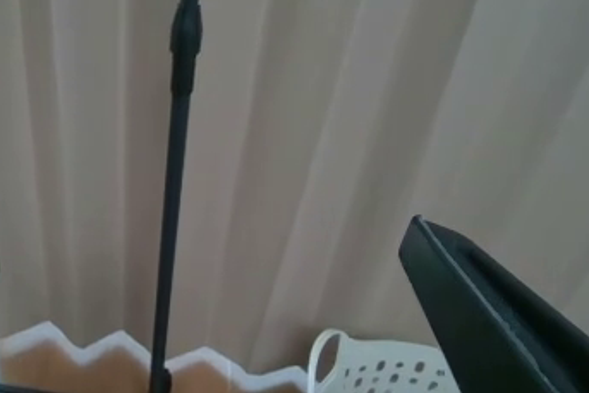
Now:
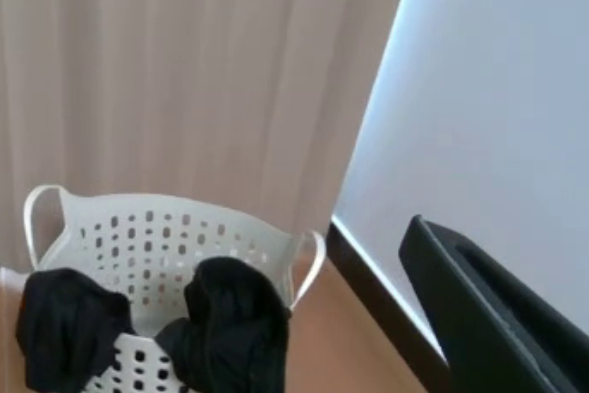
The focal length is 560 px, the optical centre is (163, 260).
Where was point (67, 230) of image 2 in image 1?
[336, 369]
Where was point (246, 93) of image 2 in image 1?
[549, 253]
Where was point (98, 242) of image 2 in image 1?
[357, 382]
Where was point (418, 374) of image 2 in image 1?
out of view
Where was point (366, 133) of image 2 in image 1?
out of view
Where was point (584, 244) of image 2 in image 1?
out of view
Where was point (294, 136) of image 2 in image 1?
out of view
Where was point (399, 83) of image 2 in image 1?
out of view
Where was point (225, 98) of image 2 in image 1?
[523, 254]
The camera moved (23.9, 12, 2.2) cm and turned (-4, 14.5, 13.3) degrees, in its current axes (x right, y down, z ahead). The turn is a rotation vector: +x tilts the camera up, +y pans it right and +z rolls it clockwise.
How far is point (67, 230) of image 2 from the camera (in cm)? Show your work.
In image 1: (336, 369)
Lens distortion: small
Corrected for the turn = (336, 369) rotated by (4, -14.5, -13.3) degrees = (204, 301)
Disparity in x = 204 - 67 = 137 px
Pixels from centre = 204 - 163 = 41 px
Depth = (focal length * move right - pixels from centre * move ahead) / disparity = (560 * 23.9 - 41 * 2.2) / 137 = (13384 - 90.2) / 137 = 13293.8 / 137 = 97.0 cm
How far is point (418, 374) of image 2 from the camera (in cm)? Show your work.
In image 1: out of view, so can't triangulate
Depth: about 113.4 cm
